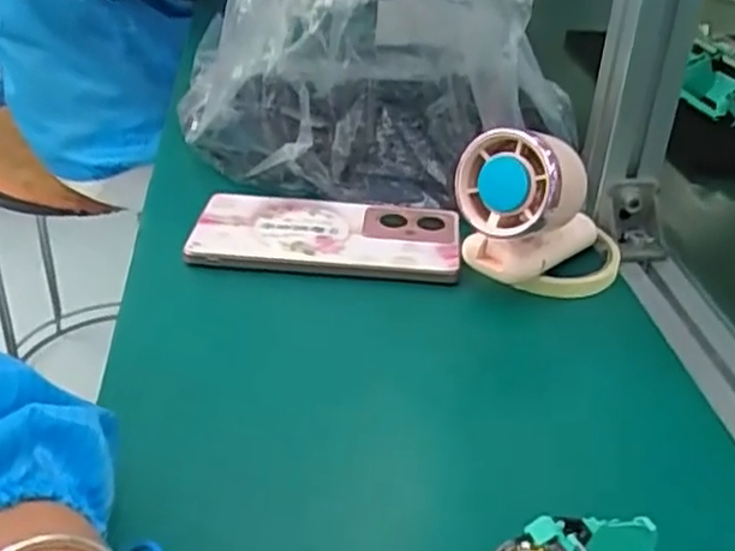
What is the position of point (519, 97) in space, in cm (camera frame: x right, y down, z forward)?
(12.0, -14.0, 63.0)

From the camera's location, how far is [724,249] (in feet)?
2.410

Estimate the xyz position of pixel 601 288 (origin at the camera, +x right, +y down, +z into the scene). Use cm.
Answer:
(14.1, 0.8, 48.2)

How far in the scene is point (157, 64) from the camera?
971 millimetres

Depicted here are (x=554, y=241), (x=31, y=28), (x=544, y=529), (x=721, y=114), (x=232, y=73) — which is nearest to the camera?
(x=544, y=529)

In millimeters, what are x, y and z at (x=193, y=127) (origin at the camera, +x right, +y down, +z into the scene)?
(-133, -114, 632)

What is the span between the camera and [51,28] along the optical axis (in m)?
0.979

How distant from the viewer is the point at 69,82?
101.5cm

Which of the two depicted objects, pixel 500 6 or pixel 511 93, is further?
pixel 511 93

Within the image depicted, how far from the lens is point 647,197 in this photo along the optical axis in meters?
0.523

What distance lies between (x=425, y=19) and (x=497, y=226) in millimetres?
178

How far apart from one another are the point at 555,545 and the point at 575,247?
0.845 ft

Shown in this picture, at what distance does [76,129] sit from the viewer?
1043 mm

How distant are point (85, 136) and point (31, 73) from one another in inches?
3.83

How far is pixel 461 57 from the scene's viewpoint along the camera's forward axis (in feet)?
1.915

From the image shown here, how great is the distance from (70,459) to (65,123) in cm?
83.8

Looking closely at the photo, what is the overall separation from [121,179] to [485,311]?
30.42 inches

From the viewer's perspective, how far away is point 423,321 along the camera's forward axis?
48.4 centimetres

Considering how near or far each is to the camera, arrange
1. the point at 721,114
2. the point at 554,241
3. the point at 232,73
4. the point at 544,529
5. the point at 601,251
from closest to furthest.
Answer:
the point at 544,529, the point at 554,241, the point at 601,251, the point at 232,73, the point at 721,114

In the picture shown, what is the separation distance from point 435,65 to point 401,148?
0.095 meters

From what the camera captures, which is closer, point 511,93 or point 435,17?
point 435,17

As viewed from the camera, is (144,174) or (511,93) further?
(144,174)

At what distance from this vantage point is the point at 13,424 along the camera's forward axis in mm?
277
